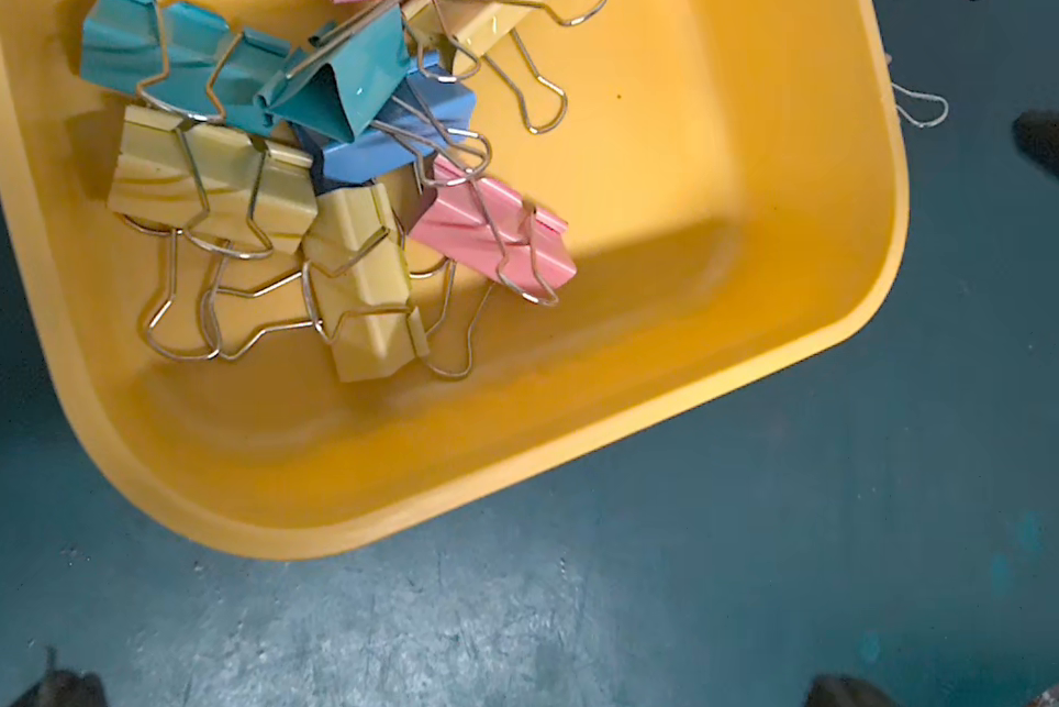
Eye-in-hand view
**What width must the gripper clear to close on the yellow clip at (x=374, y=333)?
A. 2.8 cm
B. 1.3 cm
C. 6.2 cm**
A

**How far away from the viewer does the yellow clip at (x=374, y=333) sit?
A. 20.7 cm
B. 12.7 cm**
A

